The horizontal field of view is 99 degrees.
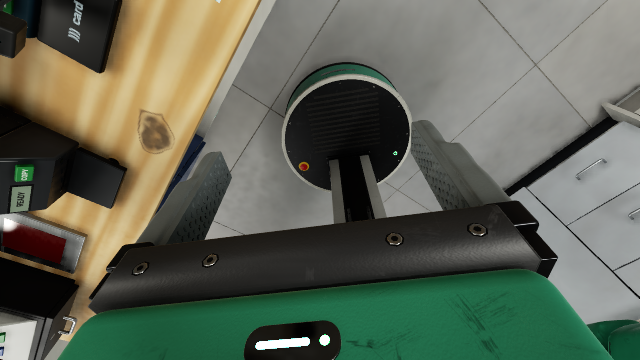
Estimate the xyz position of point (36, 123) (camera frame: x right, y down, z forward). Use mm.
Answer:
(-493, -98, 476)

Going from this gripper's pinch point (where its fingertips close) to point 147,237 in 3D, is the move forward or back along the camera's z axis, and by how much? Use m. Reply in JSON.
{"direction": "back", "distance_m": 0.056}

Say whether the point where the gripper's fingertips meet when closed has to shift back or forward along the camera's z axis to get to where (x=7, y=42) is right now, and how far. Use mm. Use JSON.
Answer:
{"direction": "forward", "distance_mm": 116}

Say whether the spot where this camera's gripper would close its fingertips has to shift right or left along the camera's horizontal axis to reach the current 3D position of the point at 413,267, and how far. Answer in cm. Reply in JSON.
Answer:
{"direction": "right", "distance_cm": 2.4}

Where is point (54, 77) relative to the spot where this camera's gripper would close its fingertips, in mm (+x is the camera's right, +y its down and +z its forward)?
(-426, -148, 278)

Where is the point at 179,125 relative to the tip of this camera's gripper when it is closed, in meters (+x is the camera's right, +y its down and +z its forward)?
(-0.250, -0.081, 0.328)

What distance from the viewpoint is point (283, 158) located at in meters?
1.556

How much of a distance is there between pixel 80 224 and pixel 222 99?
77.2cm

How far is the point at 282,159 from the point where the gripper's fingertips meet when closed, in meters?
1.416

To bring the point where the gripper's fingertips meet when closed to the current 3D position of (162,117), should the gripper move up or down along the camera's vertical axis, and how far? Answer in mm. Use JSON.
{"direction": "up", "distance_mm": 93}

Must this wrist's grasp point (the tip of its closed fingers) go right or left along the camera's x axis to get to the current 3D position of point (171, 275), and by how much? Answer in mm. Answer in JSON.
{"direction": "left", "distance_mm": 38}

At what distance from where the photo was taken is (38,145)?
0.452 metres

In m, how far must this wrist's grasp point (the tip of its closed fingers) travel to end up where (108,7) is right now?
0.412

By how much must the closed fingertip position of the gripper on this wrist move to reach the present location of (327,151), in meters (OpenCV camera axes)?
(0.036, -0.110, 1.059)

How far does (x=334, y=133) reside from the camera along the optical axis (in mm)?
1173

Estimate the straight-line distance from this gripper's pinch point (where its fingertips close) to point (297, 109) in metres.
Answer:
0.988

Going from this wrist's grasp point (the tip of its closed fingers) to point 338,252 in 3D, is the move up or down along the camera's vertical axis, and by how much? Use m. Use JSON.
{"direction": "down", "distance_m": 0.036}

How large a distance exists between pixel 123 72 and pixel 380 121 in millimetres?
907

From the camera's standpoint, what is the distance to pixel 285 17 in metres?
1.155

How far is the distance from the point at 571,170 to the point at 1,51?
6.407ft
